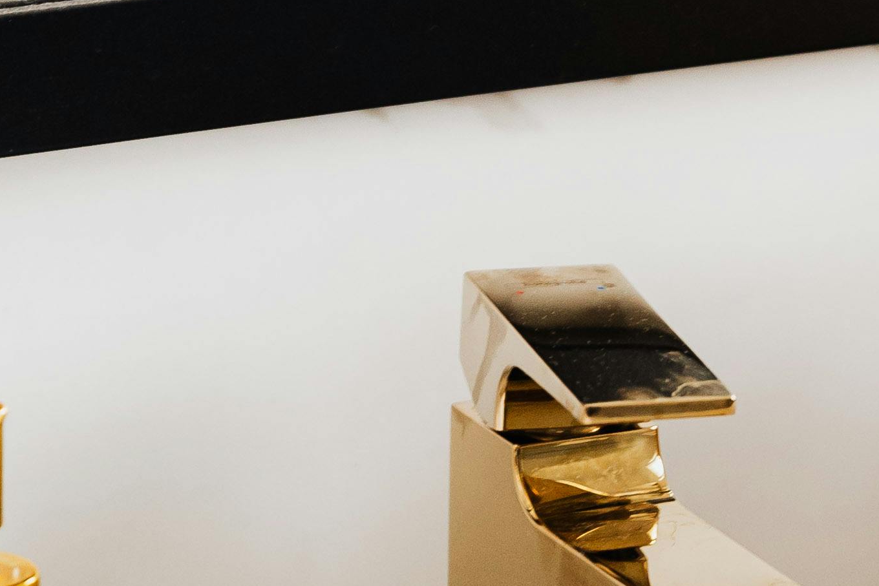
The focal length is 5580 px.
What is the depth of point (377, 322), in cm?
142.2
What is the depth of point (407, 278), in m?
1.42
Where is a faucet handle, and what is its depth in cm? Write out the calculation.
Pixel: (576, 355)
Endpoints: (461, 327), (730, 393)
Span in the image = √((730 - 461)² + (393 - 327)²) = 277 px
Real span ≈ 6.5 cm
Distance from the camera = focal length · real span / span in the image = 5580 · 6.5 / 277 = 130.9 cm
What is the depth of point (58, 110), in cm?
134.9
